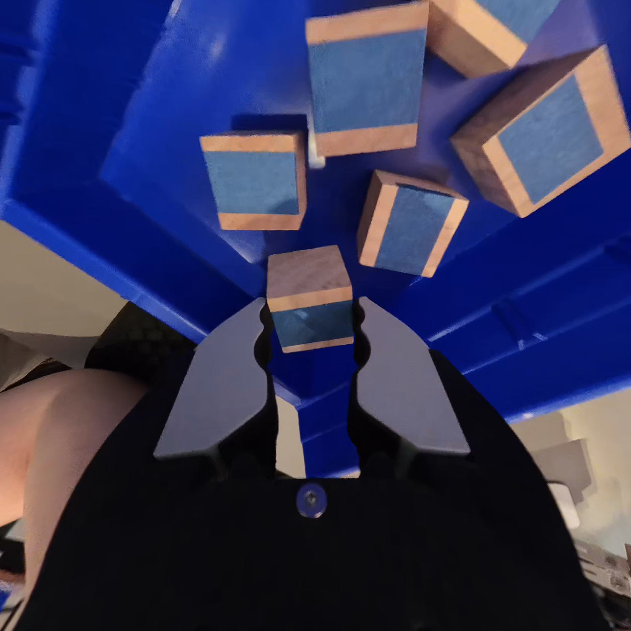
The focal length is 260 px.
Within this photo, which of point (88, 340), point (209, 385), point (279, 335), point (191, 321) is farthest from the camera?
point (88, 340)

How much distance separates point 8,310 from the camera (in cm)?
23.0

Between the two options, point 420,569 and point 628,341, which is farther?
point 628,341

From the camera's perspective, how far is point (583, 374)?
9.5cm

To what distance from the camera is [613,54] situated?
4.40 inches

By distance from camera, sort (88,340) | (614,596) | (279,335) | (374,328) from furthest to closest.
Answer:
(614,596) > (88,340) > (279,335) > (374,328)

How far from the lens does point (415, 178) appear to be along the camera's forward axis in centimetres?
14.1

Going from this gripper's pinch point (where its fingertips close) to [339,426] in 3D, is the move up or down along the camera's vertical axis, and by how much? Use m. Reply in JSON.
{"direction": "down", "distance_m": 0.074}

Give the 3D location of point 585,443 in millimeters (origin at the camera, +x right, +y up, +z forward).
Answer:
(348, -165, 341)

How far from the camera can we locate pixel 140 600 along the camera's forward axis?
39 mm

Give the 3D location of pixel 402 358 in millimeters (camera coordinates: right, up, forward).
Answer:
(29, -15, 90)

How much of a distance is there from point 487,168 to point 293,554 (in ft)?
0.478

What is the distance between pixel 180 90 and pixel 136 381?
0.227 meters

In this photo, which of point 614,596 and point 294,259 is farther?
point 614,596

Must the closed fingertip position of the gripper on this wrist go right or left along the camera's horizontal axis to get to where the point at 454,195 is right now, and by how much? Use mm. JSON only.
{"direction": "right", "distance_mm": 63}

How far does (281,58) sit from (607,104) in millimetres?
128

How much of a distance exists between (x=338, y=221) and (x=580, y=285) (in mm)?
119

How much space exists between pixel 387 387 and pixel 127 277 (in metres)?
0.144

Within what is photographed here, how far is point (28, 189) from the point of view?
0.408ft

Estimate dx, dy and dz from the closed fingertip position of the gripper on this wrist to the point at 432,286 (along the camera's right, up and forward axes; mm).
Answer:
(76, 12, 24)

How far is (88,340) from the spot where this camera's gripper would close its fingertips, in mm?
236

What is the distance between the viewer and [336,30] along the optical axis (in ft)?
0.284

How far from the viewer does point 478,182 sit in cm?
13.9

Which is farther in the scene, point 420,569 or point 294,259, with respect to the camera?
point 294,259

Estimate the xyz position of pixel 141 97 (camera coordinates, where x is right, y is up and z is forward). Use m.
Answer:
(-0.087, 0.109, 0.132)

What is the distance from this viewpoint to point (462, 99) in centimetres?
12.4

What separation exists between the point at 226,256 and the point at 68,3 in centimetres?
11.6
